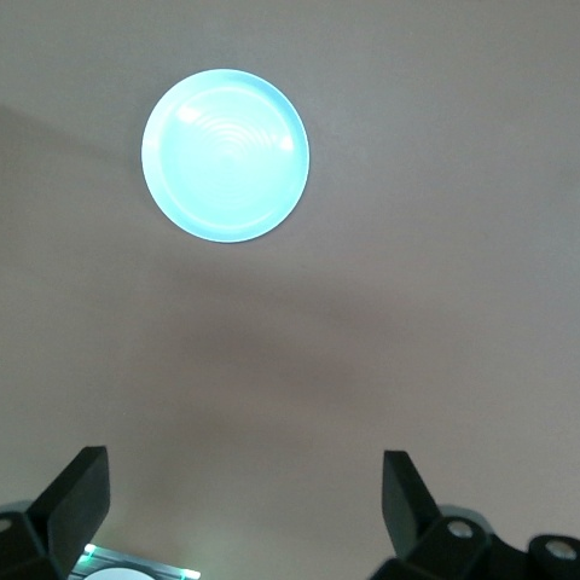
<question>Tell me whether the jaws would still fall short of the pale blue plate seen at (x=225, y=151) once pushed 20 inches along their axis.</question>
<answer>Nope</answer>
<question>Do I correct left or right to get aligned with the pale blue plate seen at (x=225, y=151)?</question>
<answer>Left, I think.</answer>
